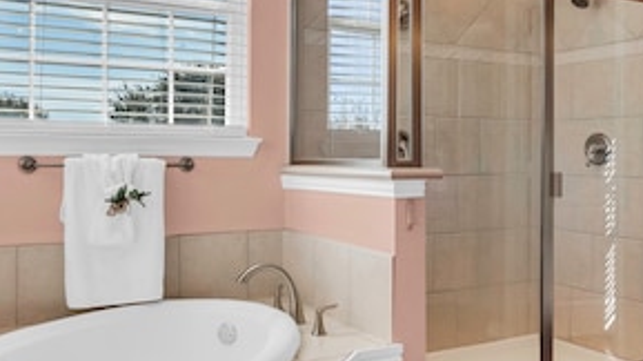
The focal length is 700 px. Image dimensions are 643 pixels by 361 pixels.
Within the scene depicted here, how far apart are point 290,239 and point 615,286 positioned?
1.56m

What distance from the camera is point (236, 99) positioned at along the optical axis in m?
3.01

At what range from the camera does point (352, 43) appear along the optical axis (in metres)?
2.73

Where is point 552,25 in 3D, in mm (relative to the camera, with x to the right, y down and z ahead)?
(1030, -688, 3047)

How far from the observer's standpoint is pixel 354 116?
2.72 m

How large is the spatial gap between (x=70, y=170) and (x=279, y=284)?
39.1 inches

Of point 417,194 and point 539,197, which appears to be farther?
point 539,197

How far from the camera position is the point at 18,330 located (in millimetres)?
2380

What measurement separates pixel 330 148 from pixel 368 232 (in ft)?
1.61

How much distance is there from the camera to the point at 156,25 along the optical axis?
2.85 m

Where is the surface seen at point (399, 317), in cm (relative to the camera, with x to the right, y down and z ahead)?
(27, 46, 239)

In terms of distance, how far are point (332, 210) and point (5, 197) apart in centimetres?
121

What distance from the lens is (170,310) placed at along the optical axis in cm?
267

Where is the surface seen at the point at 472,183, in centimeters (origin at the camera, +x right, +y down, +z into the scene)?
(73, 1, 331)

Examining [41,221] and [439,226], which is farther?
[439,226]

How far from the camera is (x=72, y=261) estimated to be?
2.59m

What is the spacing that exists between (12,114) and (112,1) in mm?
577

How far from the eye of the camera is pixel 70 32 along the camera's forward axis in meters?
2.69

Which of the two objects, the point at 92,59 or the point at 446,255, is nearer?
the point at 92,59

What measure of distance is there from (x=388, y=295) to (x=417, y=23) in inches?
40.2

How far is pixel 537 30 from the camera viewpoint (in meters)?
3.05
